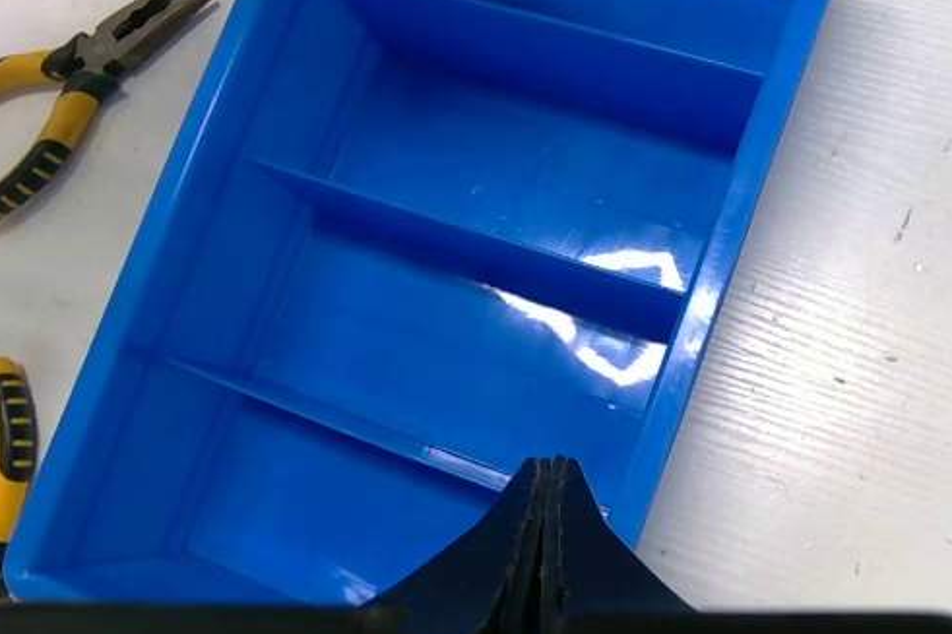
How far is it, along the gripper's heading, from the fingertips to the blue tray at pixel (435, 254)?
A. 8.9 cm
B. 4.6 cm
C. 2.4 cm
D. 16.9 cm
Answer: D
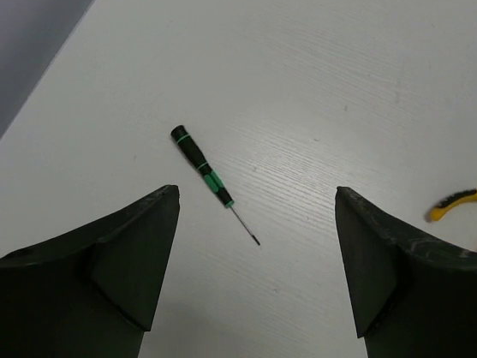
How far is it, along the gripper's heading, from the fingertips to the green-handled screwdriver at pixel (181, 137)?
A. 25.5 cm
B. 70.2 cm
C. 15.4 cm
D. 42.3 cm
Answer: C
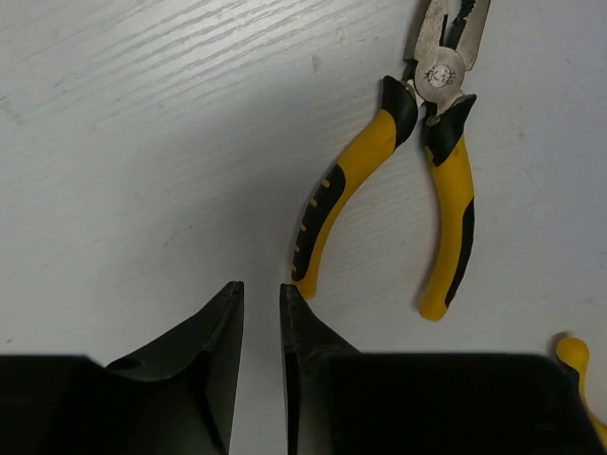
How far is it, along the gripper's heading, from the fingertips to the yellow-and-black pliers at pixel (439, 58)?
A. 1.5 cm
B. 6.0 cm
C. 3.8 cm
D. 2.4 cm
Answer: B
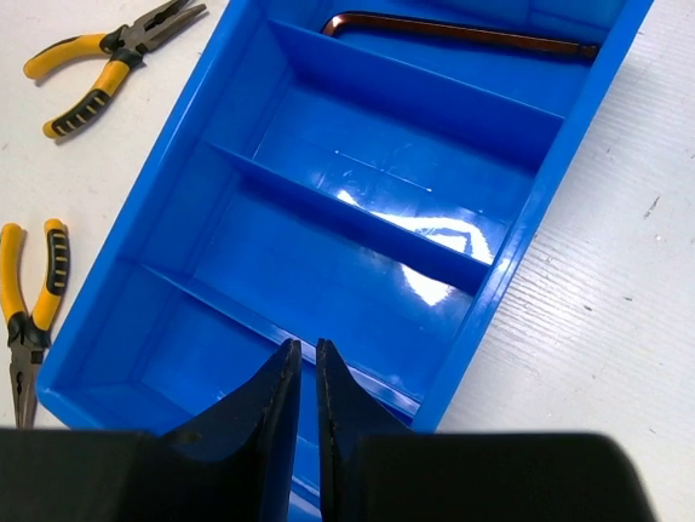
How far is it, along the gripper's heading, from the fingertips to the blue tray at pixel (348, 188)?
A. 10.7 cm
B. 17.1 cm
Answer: B
